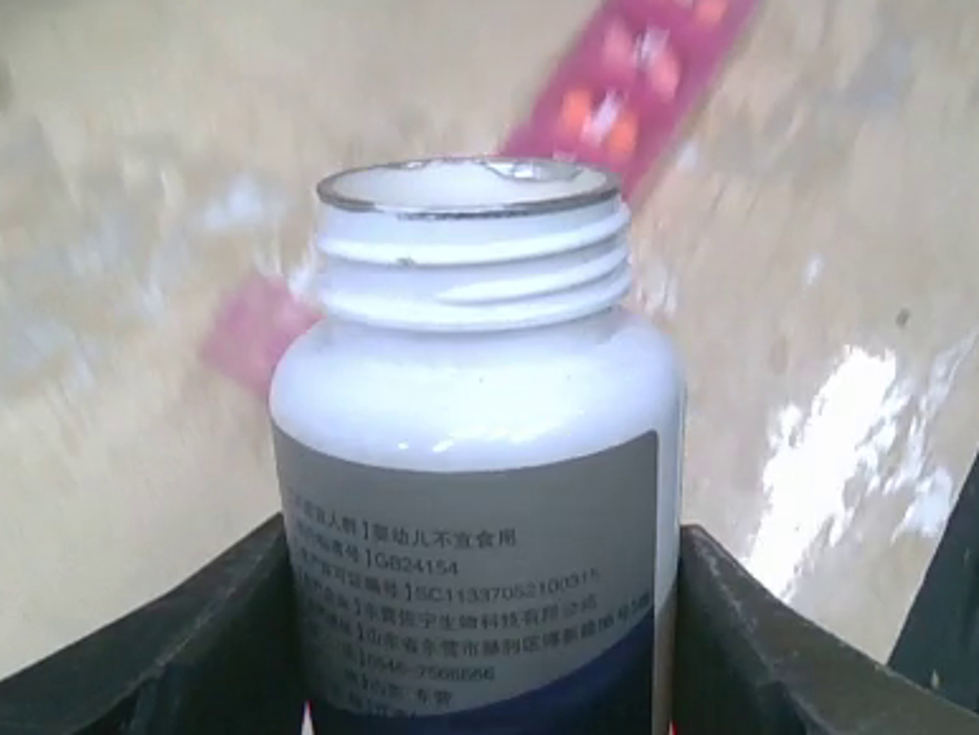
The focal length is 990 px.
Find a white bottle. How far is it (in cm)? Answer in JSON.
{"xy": [480, 401], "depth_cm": 10.0}
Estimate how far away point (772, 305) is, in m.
0.31
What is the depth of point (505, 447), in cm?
9.9
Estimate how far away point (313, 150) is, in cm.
31.4
